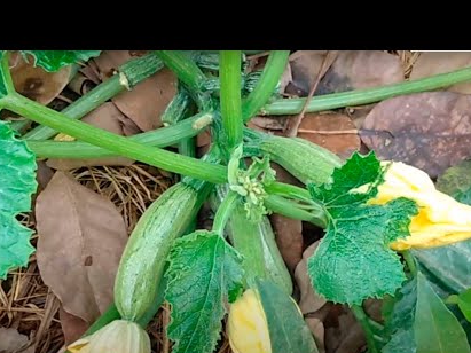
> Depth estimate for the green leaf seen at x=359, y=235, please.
Roughly 987 mm
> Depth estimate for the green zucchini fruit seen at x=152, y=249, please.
Roughly 1131 mm
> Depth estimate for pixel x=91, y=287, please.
Roughly 1185 mm
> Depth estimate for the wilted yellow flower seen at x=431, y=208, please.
Roughly 986 mm
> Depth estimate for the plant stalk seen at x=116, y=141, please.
Roughly 1050 mm
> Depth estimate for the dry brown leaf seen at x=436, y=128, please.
Roughly 1227 mm
